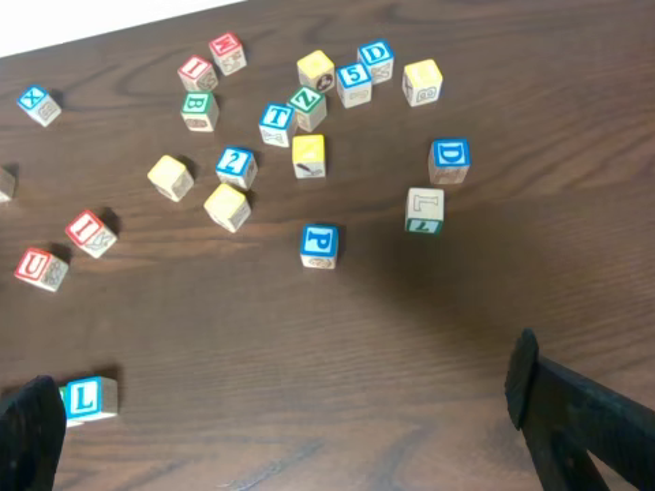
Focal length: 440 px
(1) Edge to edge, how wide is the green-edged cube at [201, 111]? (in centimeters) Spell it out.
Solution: four centimetres
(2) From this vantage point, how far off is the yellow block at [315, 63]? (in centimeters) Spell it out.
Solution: forty-seven centimetres
